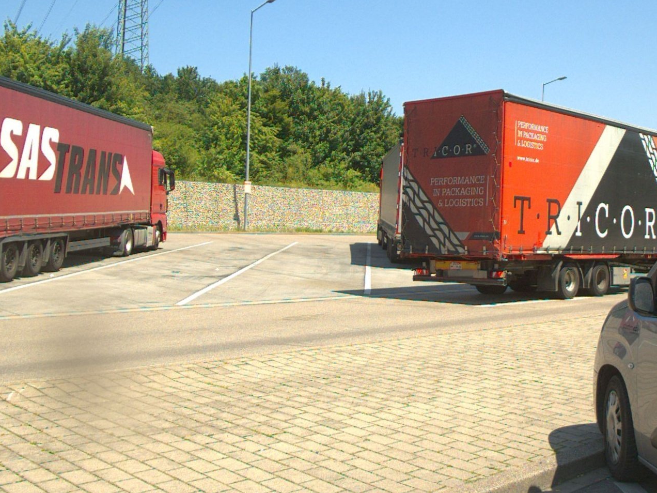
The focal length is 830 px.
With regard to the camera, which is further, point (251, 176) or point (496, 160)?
point (251, 176)

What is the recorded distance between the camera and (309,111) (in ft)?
187

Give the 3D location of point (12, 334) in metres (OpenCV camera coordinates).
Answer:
(-4.16, 1.10, 11.35)

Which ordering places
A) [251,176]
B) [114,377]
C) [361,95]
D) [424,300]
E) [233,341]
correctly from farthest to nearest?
[361,95] → [251,176] → [424,300] → [233,341] → [114,377]

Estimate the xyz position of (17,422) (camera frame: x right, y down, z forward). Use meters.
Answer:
(-2.13, 1.15, 5.91)

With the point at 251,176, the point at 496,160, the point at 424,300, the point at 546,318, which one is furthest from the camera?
the point at 251,176

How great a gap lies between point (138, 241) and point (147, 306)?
1243cm

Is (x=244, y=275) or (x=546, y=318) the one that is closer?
(x=546, y=318)

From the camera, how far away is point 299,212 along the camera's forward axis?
51832 mm

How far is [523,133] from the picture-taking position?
54.6ft

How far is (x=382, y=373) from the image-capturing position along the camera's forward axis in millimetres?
7897

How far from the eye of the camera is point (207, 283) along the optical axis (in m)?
19.7

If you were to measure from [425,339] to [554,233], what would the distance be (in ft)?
27.9

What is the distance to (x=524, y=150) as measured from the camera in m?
16.6

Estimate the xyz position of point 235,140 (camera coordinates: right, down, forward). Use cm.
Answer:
(-569, -619, 5141)

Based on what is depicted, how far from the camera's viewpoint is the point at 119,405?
6.36 metres

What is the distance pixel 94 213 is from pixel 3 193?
559 centimetres

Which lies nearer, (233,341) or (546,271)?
(233,341)

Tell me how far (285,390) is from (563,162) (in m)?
12.4

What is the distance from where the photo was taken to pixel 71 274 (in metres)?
20.4

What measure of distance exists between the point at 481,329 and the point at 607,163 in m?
9.86

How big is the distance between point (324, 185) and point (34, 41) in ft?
64.0

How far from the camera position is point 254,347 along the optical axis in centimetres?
1018
